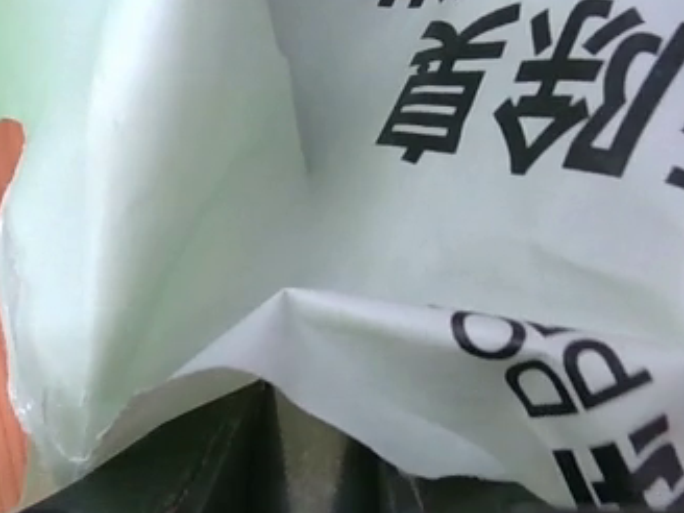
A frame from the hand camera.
<question>Guess how far the spot at (263, 203) is from the lens.
A. 11.3 cm B. 16.2 cm</question>
<answer>A</answer>
<question>Which is closer: the spot at (82, 447), the spot at (318, 149)?
A. the spot at (82, 447) B. the spot at (318, 149)</question>
<answer>A</answer>
<question>Work out how far the spot at (597, 455) is from the camera's viewpoint.
A. 1.0 cm B. 8.1 cm C. 2.0 cm D. 4.0 cm</question>
<answer>B</answer>
<question>At what distance from the camera does the spot at (472, 491) appear?
A. 4.1 cm B. 16.9 cm C. 8.4 cm</question>
<answer>C</answer>
<question>What's the range from the camera to the spot at (566, 236)?
A. 9.4 cm B. 5.1 cm</question>
<answer>A</answer>
<question>Depth to the spot at (628, 147), please.
A. 20.0 cm B. 9.2 cm C. 4.3 cm</question>
<answer>B</answer>
<question>How far are the spot at (597, 455) and the spot at (318, 149) from each other?
A. 6.9 cm B. 0.7 cm C. 1.5 cm D. 3.2 cm</question>
<answer>A</answer>
